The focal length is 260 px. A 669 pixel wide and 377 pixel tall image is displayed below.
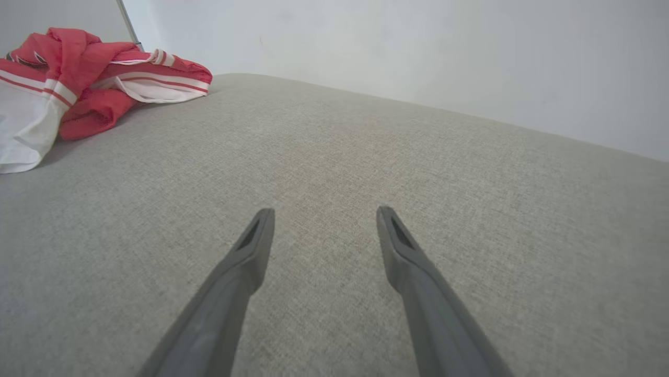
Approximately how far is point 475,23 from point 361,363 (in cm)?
46.2

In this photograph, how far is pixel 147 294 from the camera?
0.378ft

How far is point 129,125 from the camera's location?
252 millimetres

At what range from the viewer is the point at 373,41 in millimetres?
459

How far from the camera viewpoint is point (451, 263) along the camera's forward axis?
0.116 m

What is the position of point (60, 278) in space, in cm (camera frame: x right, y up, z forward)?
(-14.4, -3.7, 12.8)

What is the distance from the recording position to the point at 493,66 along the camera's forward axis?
0.376 m

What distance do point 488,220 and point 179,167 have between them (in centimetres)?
20.6

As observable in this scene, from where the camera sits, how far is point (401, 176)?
16.9 centimetres

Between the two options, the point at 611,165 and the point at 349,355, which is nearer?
the point at 349,355

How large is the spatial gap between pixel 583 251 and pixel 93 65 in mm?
451

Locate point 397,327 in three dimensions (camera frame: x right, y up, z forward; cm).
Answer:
(2.3, -4.5, 9.7)

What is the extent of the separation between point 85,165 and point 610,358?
336 mm

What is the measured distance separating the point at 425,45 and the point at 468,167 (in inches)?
13.49

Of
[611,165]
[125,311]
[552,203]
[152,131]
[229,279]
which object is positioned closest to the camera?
[229,279]

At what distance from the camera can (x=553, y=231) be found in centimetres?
12.7

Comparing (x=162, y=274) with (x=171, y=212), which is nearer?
(x=162, y=274)

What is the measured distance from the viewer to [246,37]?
2.031 feet

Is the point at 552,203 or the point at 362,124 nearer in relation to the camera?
the point at 552,203

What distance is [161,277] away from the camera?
121mm

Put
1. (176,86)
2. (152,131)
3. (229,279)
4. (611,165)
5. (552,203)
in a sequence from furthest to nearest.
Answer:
(176,86), (152,131), (611,165), (552,203), (229,279)

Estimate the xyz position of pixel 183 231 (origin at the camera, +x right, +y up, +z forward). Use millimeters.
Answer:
(-83, -13, 140)

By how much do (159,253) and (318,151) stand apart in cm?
12.1
